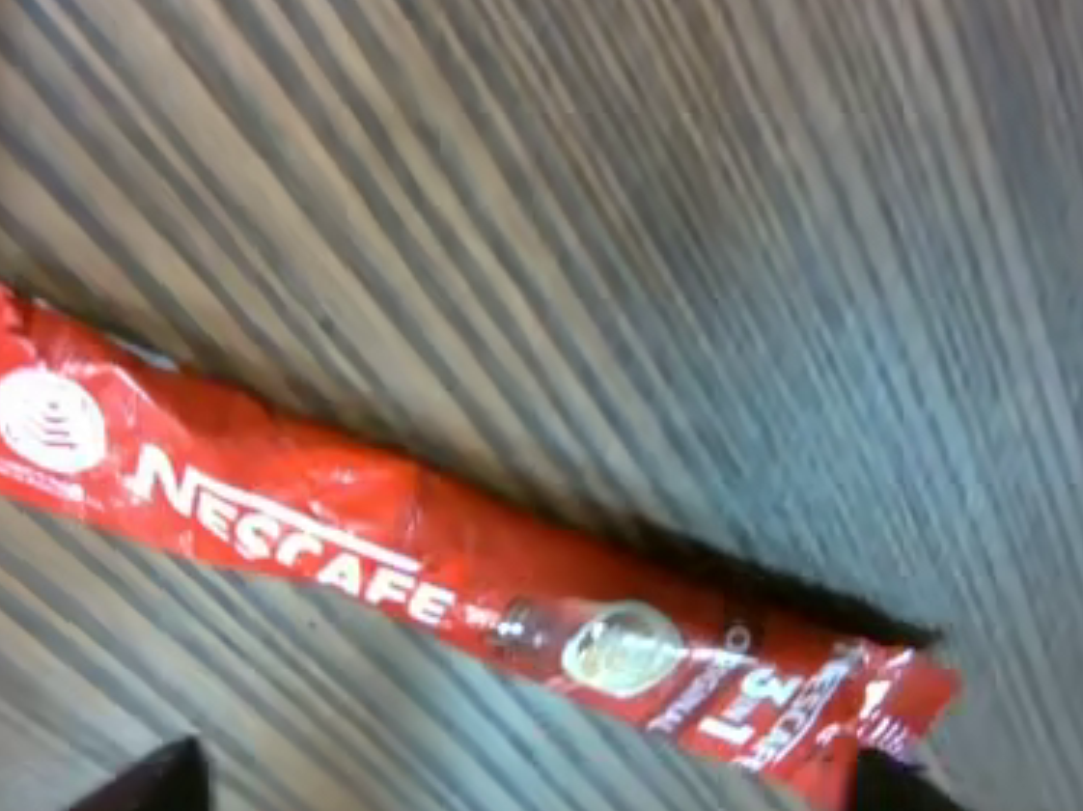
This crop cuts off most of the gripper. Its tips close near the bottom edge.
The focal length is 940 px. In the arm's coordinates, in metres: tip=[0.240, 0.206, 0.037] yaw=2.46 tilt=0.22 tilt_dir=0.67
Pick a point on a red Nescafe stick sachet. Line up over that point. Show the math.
Red Nescafe stick sachet: pixel (418, 554)
Where the gripper would land: (543, 481)
Offset right in the image ~ -0.017 m
Offset up in the image ~ -0.007 m
Image right, in the arm's axes = (cos(yaw), sin(yaw)) = (cos(2.46), sin(2.46)) = (-0.777, 0.630)
Image up, in the arm's axes = (-sin(yaw), cos(yaw)) = (-0.630, -0.777)
Move = offset right * image right + offset up * image up = -0.017 * (-0.777, 0.630) + (-0.007) * (-0.630, -0.777) = (0.018, -0.005) m
Target = tip + move = (0.240, 0.206) + (0.018, -0.005) = (0.258, 0.201) m
Distance to move = sqrt(0.018**2 + (-0.005)**2) = 0.019 m
Lined up before the move (within 0.02 m)? 0.019 < 0.02, so yes
